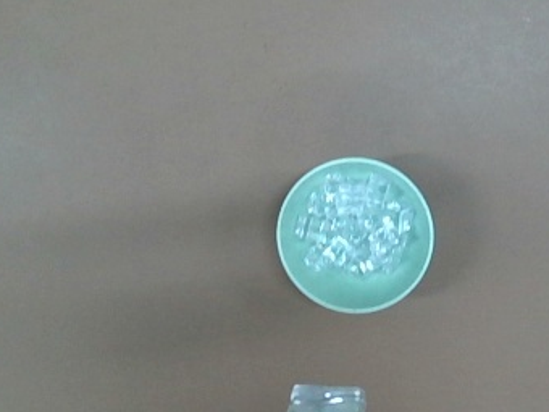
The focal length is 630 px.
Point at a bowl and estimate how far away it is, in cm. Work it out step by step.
Pixel: (406, 281)
Edges: (276, 235), (435, 235)
Size in pixels = 435 − 276 = 159 px
True size ≈ 14.3 cm
Distance = focal length × true size ÷ size in pixels = 630 × 14.3 ÷ 159 = 56.7 cm
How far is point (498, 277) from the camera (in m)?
0.588
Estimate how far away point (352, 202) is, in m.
0.565
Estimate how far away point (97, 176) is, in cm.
59.3
